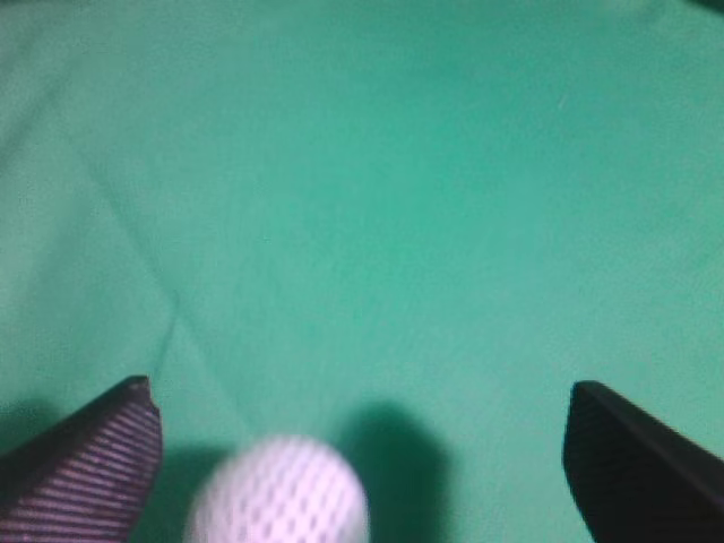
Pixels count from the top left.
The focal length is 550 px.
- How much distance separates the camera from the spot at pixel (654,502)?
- 3.4 in.
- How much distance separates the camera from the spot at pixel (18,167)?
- 10.5 in.
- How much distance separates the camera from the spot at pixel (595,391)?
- 4.2 in.
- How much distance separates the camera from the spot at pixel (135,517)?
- 4.2 in.
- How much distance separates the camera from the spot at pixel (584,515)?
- 4.3 in.
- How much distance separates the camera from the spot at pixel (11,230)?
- 9.5 in.
